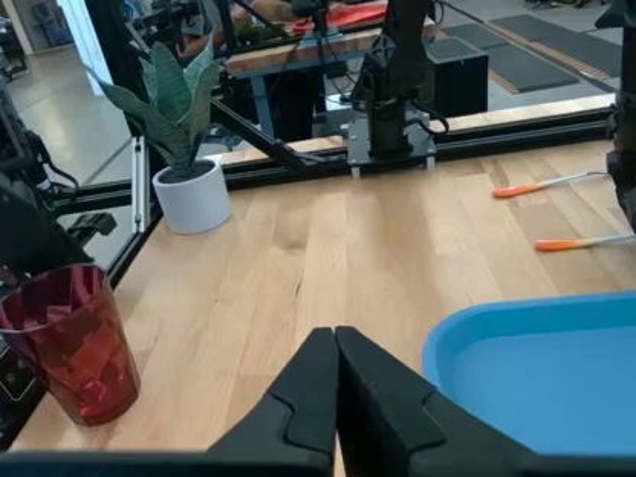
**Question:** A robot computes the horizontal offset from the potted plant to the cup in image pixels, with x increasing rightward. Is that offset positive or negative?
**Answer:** Negative.

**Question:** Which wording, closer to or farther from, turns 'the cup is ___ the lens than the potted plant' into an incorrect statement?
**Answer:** Farther from.

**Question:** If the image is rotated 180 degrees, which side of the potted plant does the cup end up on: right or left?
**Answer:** Right.

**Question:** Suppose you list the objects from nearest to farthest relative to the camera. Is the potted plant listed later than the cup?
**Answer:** Yes.

